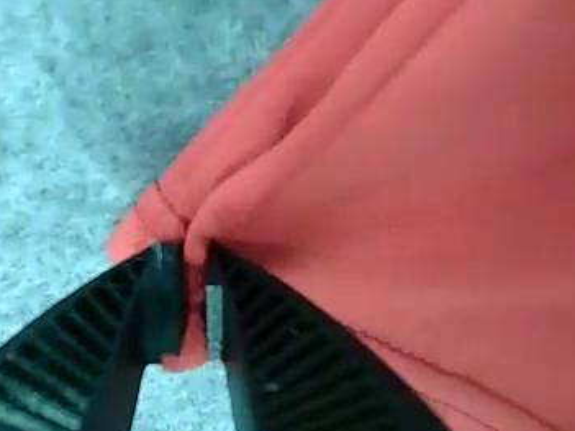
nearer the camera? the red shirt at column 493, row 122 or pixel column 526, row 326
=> The red shirt at column 493, row 122.
